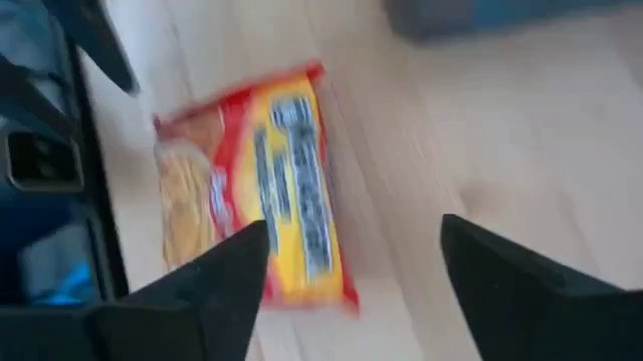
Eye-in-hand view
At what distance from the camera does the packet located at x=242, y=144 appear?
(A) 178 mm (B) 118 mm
A
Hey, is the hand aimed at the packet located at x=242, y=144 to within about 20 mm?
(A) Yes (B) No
B
